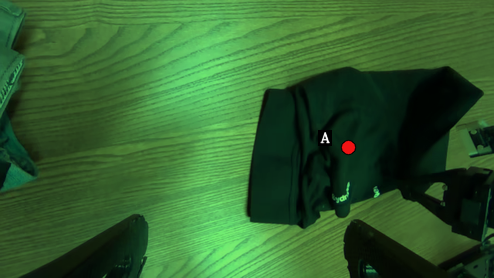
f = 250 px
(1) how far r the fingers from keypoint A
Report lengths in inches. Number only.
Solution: 11.7
